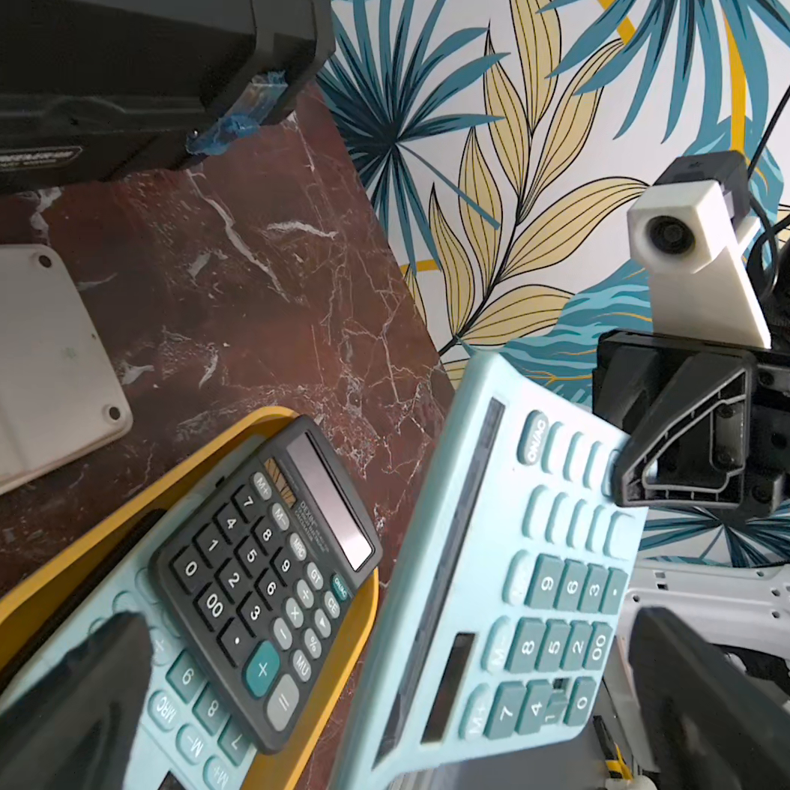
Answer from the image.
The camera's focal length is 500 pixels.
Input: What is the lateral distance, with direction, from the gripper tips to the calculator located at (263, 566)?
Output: Left 7.2 centimeters
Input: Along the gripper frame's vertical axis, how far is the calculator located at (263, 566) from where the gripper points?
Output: Down 14.9 centimeters
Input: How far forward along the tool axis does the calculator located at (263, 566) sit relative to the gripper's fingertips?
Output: Roughly 14.2 centimeters
